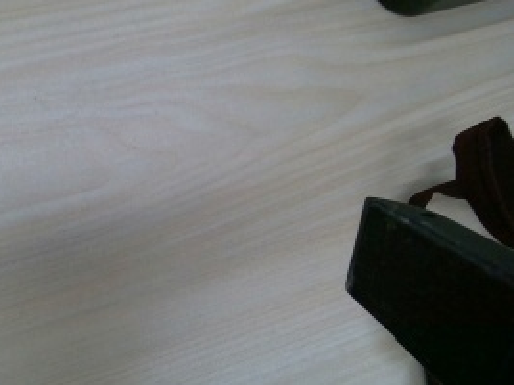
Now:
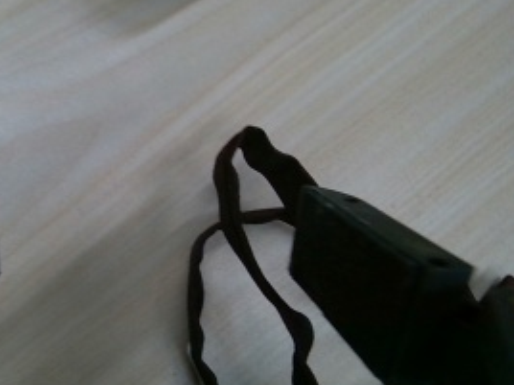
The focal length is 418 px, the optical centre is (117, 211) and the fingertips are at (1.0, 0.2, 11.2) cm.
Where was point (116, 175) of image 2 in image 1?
[364, 134]
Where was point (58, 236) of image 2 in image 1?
[316, 162]
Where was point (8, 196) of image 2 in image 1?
[286, 125]
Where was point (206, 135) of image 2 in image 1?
[432, 128]
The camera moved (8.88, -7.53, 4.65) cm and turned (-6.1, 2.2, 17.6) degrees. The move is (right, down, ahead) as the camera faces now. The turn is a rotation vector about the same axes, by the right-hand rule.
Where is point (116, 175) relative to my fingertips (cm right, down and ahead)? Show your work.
Match in image 1: (364, 134)
Lens distortion: small
Corrected for the turn = (364, 134) rotated by (6.1, -2.2, -17.6) degrees = (309, 19)
Disparity in x = 309 − 116 = 193 px
Pixels from centre = 309 − 117 = 192 px
Depth = (focal length × move right − pixels from centre × move ahead) ÷ disparity = (418 × 8.88 − 192 × 4.65) ÷ 193 = (3711.84 − 892.8) ÷ 193 = 2819.04 ÷ 193 = 14.6 cm
Right of the camera = (x − centre x) × depth ÷ focal length = (116 − 117) × 14.6 ÷ 418 = 0.0 cm
Down from the camera = (y − centre y) × depth ÷ focal length = (175 − 211) × 14.6 ÷ 418 = -1.3 cm
From the fingertips = (right, down, depth) − fingertips = (0.0, -1.3, 14.6) − (1.0, 0.2, 11.2) = (-1.0, -1.5, 3.4) cm
Is that point where the fingertips would close? no
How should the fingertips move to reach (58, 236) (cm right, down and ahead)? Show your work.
Match in image 1: (316, 162)
Lens distortion: small
Corrected for the turn = (316, 162) rotated by (6.1, -2.2, -17.6) degrees = (271, 61)
Disparity in x = 271 − 58 = 213 px
Pixels from centre = 271 − 117 = 154 px
Depth = (focal length × move right − pixels from centre × move ahead) ÷ disparity = (418 × 8.88 − 154 × 4.65) ÷ 213 = (3711.84 − 716.1) ÷ 213 = 2995.74 ÷ 213 = 14.1 cm
Right of the camera = (x − centre x) × depth ÷ focal length = (58 − 117) × 14.1 ÷ 418 = -2.0 cm
Down from the camera = (y − centre y) × depth ÷ focal length = (236 − 211) × 14.1 ÷ 418 = 0.8 cm
From the fingertips = (right, down, depth) − fingertips = (-2.0, 0.8, 14.1) − (1.0, 0.2, 11.2) = (-3.0, 0.6, 2.9) cm
Is that point where the fingertips would close? no
